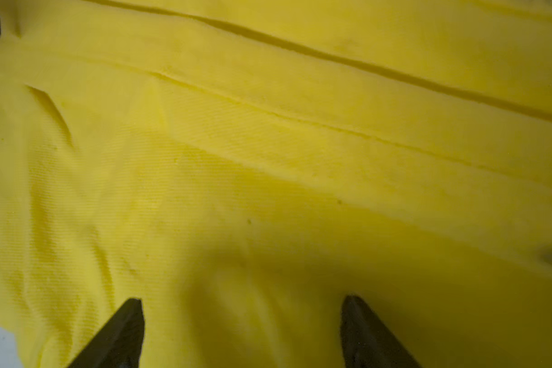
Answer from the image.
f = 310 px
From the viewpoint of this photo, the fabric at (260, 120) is 11.9 cm away.
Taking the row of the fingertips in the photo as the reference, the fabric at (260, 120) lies above it.
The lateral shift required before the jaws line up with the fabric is 0.9 cm right.
